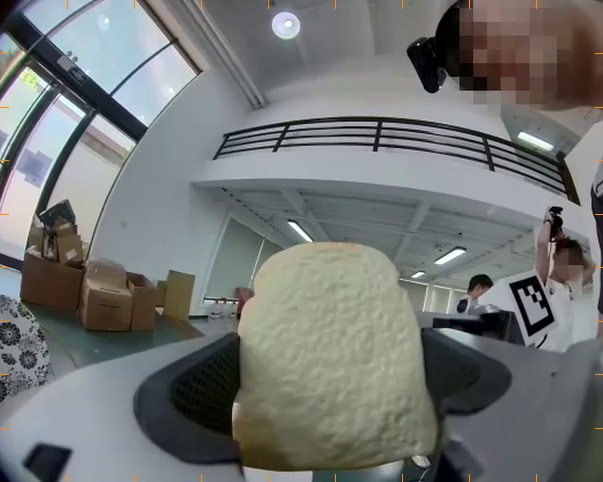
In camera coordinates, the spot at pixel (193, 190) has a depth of 10.3 feet.
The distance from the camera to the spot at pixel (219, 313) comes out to 12.7 feet.
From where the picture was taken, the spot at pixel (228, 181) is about 8.6 feet away.
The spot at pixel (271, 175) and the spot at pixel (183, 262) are 8.2 feet apart.
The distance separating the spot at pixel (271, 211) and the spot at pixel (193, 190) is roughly 5.7 feet.
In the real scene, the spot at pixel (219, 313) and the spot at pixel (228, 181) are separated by 10.0 feet, point to point.
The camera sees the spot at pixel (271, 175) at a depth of 7.2 feet.
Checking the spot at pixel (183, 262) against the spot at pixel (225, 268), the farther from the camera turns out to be the spot at pixel (225, 268).
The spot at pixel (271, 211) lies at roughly 13.5 feet from the camera.
